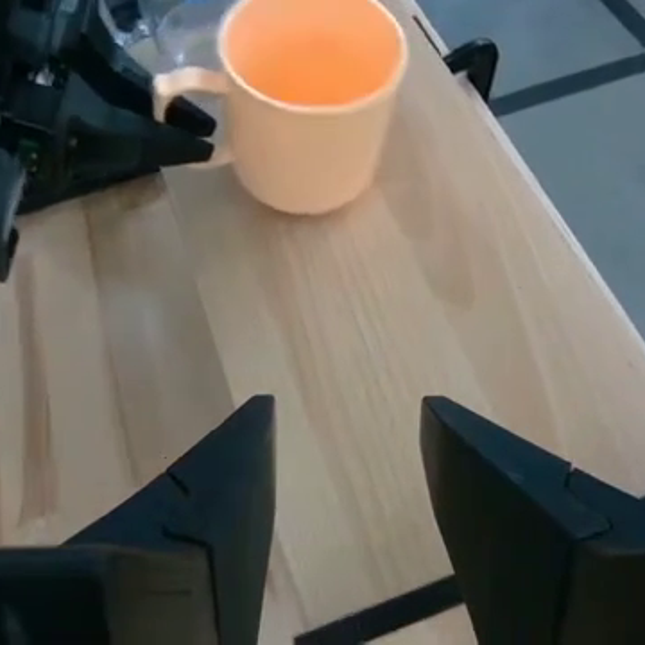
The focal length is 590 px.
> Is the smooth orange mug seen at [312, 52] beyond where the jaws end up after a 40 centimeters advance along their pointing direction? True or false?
false
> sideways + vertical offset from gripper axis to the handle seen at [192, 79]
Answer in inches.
2.5 inches to the left, then 2.6 inches up
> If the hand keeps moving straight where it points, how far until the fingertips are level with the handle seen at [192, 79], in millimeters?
198 millimeters
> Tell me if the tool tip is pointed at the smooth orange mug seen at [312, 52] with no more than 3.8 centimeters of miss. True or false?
false
